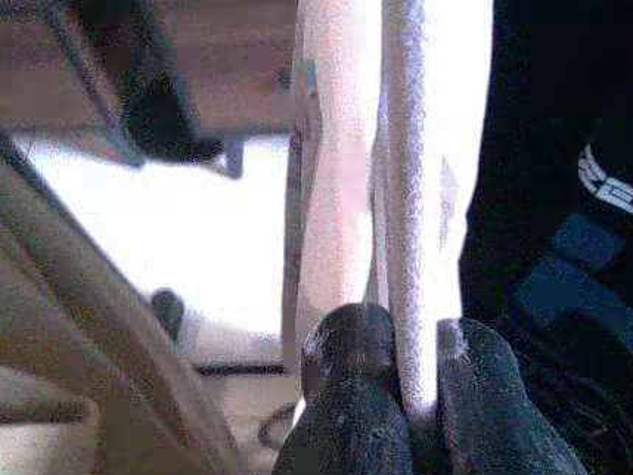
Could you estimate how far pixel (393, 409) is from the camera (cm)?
about 7 cm
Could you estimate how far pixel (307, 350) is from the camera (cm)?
about 8 cm
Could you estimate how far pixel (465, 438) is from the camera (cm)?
about 6 cm
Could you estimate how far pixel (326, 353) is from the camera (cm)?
about 8 cm
